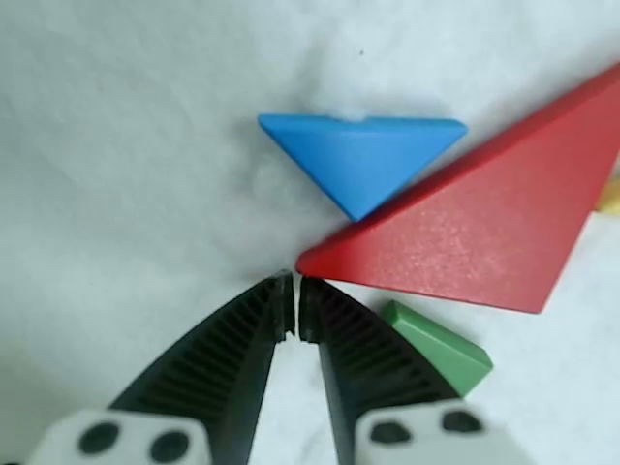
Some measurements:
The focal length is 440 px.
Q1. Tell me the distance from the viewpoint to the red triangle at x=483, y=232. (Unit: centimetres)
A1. 11.1 centimetres

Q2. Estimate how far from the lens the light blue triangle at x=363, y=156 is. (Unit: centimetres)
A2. 10.1 centimetres

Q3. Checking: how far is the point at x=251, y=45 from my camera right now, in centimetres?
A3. 10.0 centimetres

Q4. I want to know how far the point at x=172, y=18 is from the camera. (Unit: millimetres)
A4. 98 millimetres

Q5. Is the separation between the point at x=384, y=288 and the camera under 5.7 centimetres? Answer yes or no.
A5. No

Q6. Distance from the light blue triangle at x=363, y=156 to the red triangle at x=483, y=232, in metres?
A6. 0.037 metres

